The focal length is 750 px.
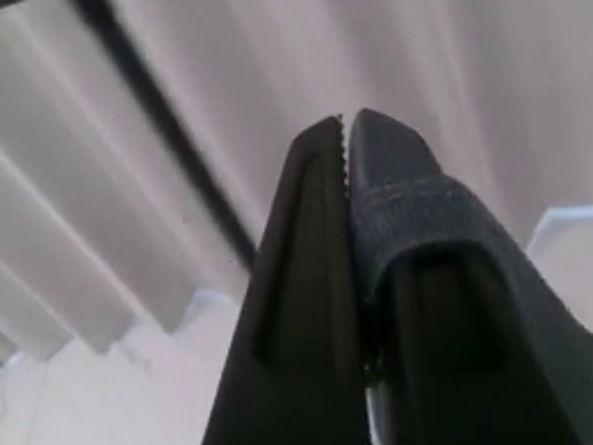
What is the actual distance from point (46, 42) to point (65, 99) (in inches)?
5.06

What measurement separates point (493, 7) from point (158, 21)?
53.5 cm

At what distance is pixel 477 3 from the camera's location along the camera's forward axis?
1142 mm

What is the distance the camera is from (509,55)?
1.23 metres

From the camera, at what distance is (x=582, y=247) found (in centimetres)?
150.2

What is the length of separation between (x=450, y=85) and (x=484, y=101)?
2.67 inches

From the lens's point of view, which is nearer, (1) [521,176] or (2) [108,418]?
(1) [521,176]

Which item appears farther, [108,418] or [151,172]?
[108,418]

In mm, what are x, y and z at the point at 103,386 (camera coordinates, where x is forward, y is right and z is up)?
(1706, -439, -371)

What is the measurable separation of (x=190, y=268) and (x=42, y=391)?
0.47 metres

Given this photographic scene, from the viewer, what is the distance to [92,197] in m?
1.45

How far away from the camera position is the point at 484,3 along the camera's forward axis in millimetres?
1146

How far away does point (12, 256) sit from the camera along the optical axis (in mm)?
1523

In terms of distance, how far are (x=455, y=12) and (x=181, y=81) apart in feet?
1.51

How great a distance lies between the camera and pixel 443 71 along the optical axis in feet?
4.10

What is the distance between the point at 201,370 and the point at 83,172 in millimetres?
521

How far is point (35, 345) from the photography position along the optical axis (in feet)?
5.84

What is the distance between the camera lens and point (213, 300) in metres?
1.74

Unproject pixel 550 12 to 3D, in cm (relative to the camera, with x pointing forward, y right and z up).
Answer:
(116.5, 40.6, 33.6)

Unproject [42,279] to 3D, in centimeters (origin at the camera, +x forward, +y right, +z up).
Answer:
(158.9, -54.6, -12.1)
